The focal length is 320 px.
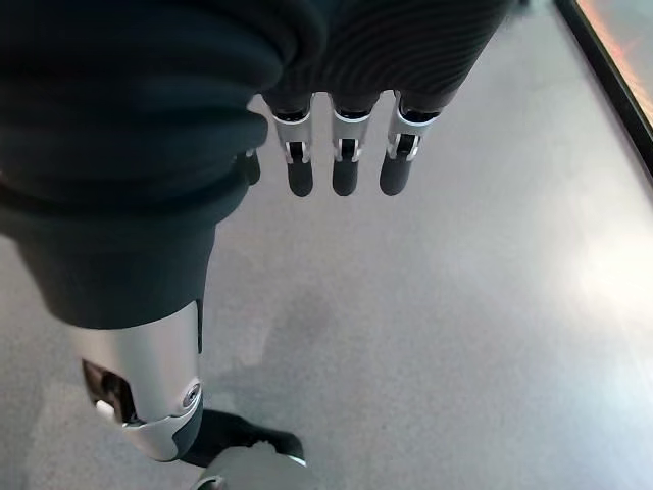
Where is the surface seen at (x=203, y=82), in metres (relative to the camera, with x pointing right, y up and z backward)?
(-0.019, 0.032, -0.058)

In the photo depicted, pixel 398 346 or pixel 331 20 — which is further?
pixel 398 346

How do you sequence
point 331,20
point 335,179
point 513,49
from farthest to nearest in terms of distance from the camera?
point 513,49 → point 335,179 → point 331,20

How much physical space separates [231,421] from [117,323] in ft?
1.57

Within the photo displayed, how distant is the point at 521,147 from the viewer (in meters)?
0.82

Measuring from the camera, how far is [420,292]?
2.081ft

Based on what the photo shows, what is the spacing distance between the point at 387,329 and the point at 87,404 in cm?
49.4

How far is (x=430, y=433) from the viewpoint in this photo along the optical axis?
547 millimetres

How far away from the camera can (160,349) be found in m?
0.09

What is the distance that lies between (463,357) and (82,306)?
25.53 inches

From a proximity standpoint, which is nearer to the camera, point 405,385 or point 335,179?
point 335,179

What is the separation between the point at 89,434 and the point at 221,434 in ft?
0.62

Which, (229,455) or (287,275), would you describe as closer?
(229,455)

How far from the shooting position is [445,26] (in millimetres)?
73

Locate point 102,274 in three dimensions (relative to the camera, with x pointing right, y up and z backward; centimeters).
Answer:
(-4.4, -0.3, -6.8)

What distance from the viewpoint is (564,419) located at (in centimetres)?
59.2

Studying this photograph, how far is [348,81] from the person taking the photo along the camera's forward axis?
88 mm

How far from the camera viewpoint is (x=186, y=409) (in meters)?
0.11

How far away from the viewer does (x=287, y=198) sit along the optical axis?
667mm

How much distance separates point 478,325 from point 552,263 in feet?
0.82

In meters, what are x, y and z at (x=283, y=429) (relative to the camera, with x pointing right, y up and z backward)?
(-0.046, -0.269, -0.512)

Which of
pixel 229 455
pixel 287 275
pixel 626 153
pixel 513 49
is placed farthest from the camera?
pixel 513 49

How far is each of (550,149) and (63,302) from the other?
1.06 m
